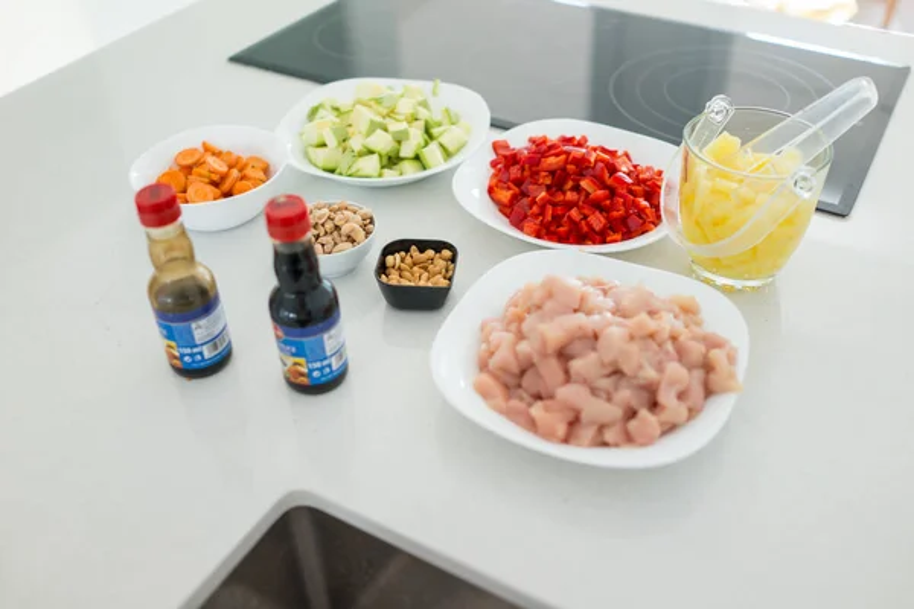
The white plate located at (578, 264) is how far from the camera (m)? 1.068 m
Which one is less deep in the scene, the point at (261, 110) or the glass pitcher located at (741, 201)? The glass pitcher located at (741, 201)
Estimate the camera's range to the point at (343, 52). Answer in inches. 60.1 in
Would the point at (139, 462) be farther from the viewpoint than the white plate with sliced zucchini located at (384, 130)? No
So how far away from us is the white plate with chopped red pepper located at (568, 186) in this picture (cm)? 113.4 cm
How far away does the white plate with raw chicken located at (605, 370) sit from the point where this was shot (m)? 0.921 m
